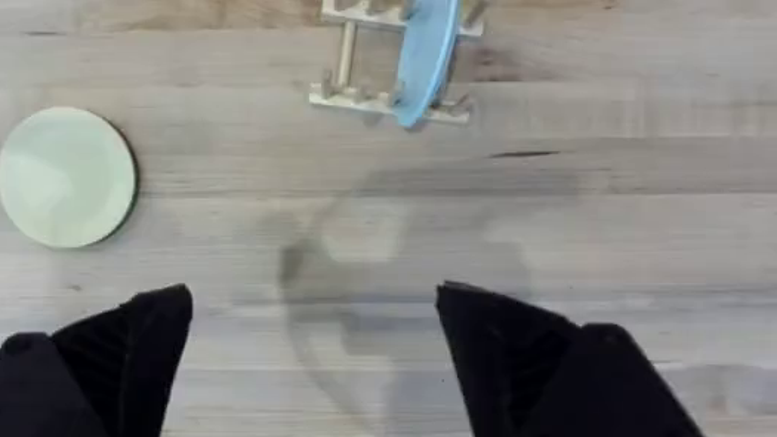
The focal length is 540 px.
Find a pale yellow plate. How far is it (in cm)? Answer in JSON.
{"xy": [67, 175], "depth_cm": 45.2}
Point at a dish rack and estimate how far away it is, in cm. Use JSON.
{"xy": [366, 58], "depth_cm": 43.6}
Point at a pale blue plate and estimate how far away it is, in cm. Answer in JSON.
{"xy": [431, 58], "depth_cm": 34.1}
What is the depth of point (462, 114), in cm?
42.9
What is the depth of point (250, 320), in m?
0.457
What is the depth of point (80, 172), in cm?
45.2
